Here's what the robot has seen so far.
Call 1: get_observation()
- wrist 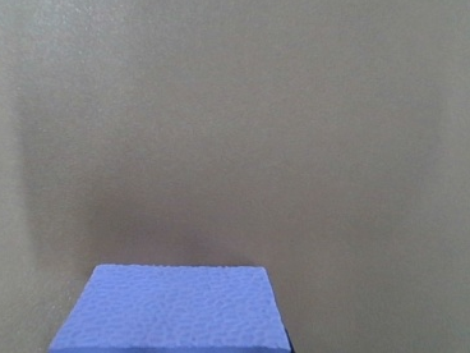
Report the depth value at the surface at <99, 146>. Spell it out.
seventeen centimetres

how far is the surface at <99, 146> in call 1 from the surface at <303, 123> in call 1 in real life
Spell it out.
seven centimetres

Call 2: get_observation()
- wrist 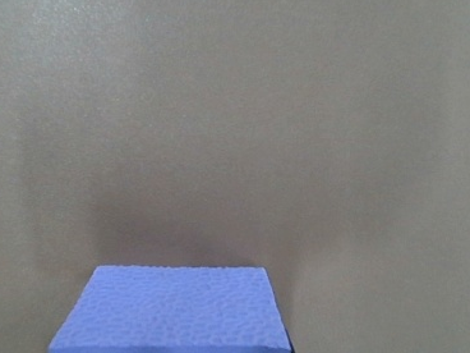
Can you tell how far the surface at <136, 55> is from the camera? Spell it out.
sixteen centimetres

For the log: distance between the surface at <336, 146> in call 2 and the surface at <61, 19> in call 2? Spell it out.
ten centimetres

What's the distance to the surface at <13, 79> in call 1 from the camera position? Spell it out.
sixteen centimetres

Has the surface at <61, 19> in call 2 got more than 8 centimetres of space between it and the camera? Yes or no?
yes

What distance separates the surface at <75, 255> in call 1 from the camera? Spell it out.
seventeen centimetres

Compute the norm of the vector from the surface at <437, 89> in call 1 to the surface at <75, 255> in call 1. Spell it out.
fourteen centimetres

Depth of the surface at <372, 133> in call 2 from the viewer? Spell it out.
eighteen centimetres

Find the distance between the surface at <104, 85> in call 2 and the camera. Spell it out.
seventeen centimetres

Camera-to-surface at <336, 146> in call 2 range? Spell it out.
eighteen centimetres

